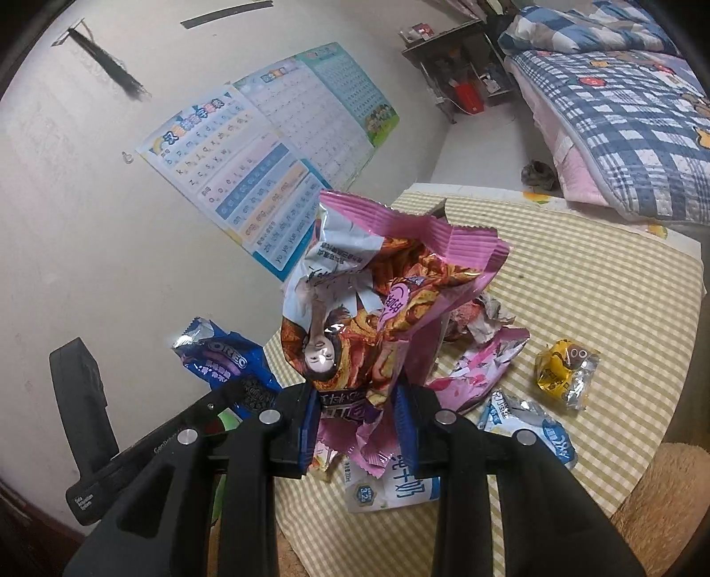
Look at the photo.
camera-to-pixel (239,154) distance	67 centimeters
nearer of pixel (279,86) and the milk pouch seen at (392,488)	the milk pouch seen at (392,488)
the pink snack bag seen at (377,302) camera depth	10 centimeters
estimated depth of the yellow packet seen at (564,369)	16 centimeters
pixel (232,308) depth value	67 centimeters
